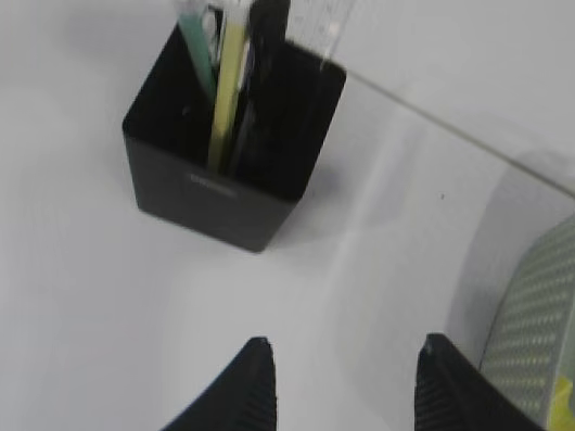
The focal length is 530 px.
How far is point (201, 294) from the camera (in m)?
0.294
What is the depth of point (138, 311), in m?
0.282
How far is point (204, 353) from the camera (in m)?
0.286
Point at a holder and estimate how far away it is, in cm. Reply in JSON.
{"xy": [240, 208], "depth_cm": 23.8}
